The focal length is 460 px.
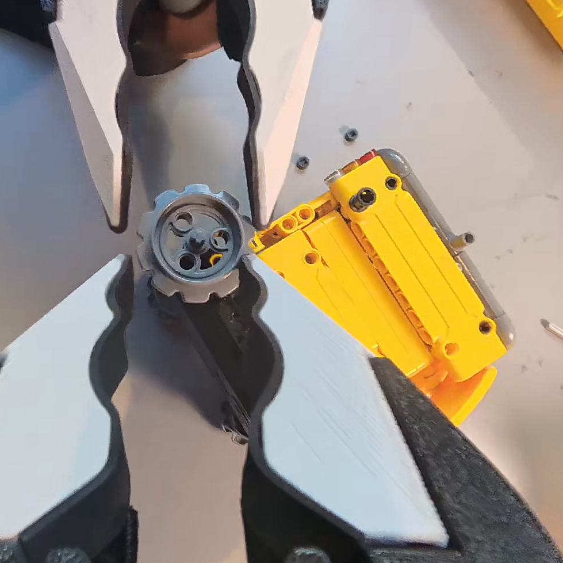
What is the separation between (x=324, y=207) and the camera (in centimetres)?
20.0

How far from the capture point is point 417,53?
0.341 meters

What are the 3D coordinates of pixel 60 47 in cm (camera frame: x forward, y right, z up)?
(13.6, -6.8, 7.2)

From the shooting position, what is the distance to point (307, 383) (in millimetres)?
89

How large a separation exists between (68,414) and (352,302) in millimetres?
133

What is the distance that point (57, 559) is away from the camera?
0.173 ft

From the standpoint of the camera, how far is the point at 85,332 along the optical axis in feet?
0.308

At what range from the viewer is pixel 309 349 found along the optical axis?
9.8 cm

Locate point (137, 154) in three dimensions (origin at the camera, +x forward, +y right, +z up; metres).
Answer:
(0.279, -0.090, 0.078)

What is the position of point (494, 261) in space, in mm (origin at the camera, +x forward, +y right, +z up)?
(330, 131, 11)

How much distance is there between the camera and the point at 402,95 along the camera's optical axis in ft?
1.093

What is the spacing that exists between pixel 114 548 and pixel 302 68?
0.796 feet

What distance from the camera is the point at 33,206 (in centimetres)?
25.7

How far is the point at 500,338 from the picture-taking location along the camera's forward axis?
197mm
